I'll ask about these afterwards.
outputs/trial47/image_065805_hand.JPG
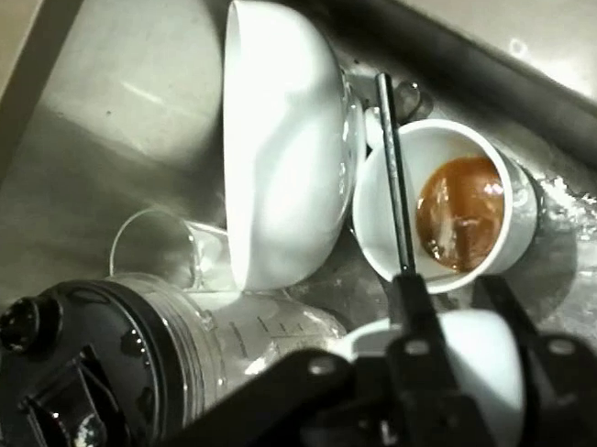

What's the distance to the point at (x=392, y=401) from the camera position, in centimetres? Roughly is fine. Approx. 11 cm
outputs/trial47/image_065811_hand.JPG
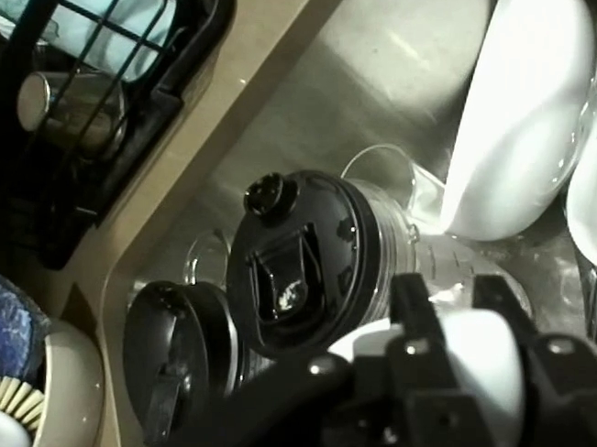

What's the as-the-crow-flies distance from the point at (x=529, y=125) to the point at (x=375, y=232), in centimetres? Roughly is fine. Approx. 10 cm
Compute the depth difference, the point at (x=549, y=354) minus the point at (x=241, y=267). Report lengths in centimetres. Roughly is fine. Approx. -23 cm
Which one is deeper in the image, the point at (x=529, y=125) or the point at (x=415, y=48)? The point at (x=415, y=48)
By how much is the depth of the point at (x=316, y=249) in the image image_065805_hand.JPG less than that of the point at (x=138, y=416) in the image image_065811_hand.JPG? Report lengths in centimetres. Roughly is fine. 5 cm
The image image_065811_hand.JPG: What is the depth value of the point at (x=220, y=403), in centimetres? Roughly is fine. Approx. 11 cm
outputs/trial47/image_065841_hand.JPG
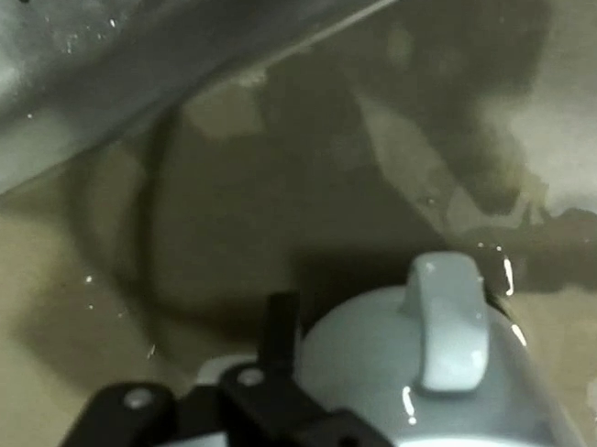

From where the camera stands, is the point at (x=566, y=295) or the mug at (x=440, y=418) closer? The mug at (x=440, y=418)
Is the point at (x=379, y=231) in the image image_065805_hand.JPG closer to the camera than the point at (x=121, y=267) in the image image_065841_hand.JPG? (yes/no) No
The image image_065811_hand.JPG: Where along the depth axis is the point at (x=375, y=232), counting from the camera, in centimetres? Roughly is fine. Approx. 31 cm
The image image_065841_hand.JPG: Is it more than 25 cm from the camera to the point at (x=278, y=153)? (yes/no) No
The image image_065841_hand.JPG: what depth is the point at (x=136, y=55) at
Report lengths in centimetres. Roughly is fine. Approx. 33 cm
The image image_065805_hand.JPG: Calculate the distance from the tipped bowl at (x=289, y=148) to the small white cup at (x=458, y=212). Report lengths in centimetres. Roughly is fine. Approx. 12 cm
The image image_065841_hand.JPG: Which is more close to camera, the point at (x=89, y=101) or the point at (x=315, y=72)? The point at (x=315, y=72)
